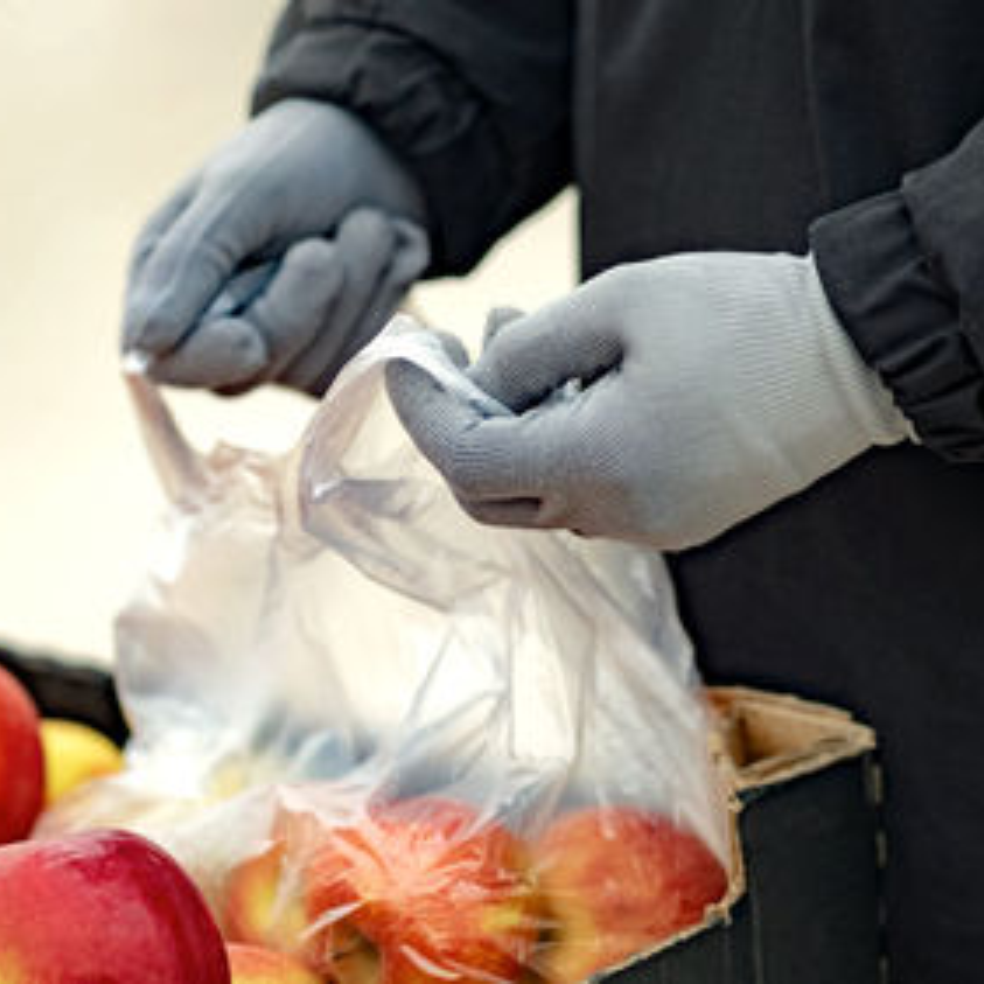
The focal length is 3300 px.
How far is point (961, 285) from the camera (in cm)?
99.9
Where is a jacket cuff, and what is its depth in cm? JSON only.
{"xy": [908, 327], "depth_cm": 101.5}
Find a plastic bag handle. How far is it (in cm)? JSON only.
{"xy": [162, 435], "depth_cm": 127.3}
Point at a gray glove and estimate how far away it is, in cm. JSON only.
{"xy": [656, 400], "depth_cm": 103.5}
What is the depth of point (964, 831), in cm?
116.0
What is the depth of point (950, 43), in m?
1.130
